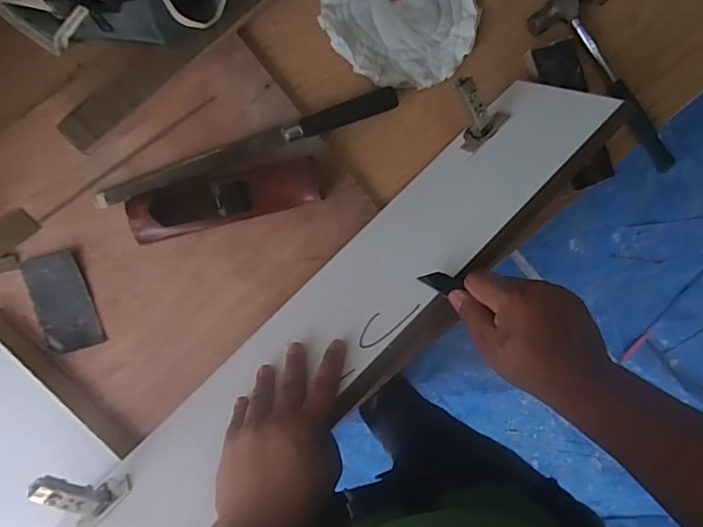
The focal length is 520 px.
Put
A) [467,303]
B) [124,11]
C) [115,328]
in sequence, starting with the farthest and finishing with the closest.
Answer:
1. [115,328]
2. [124,11]
3. [467,303]

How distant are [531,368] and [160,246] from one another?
0.39 m

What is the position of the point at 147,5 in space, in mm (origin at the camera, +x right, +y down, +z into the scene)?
(-185, -237, 502)

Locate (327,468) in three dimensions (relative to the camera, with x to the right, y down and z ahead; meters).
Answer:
(-0.018, 0.168, 0.434)

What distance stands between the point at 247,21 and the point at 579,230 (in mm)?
965

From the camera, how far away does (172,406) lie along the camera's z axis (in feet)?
1.85

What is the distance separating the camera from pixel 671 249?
125.4 centimetres

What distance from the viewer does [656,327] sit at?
1263 mm

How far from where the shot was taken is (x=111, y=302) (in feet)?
1.88

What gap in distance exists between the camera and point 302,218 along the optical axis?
0.58m

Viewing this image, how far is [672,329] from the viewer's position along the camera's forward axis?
1.26 m

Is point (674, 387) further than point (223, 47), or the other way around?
point (674, 387)

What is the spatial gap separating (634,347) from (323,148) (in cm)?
108.0

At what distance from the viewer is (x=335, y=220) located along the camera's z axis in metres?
0.58

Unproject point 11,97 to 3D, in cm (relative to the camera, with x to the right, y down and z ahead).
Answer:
(-34.2, -16.9, 57.2)

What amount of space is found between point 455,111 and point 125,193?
367mm

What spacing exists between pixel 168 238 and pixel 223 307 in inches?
3.57

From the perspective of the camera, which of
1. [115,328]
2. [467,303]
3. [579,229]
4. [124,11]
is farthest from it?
[579,229]

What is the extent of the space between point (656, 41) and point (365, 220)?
0.43m

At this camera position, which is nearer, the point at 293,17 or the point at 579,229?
the point at 293,17

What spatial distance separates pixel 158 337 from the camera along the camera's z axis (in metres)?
0.57

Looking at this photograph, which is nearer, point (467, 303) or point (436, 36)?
point (467, 303)

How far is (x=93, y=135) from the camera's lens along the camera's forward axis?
54.5cm
